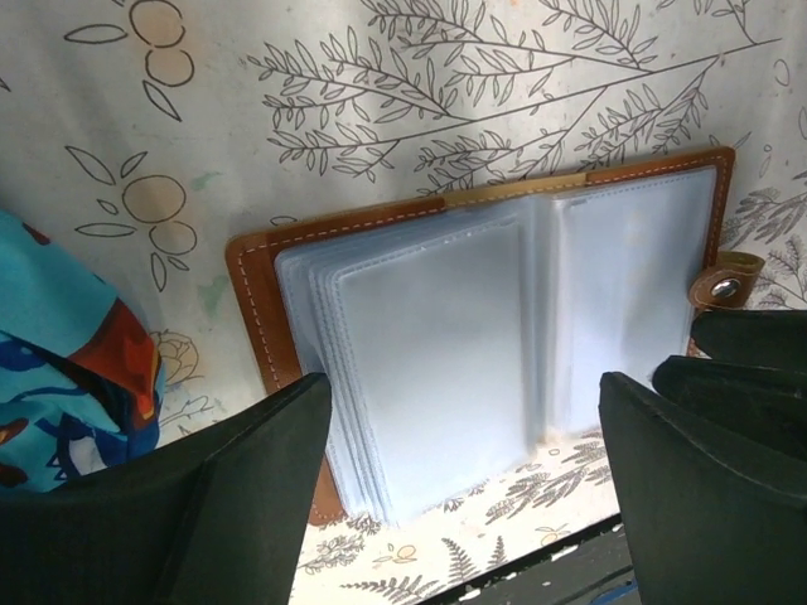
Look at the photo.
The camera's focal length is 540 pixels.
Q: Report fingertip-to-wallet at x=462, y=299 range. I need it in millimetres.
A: roughly 22 mm
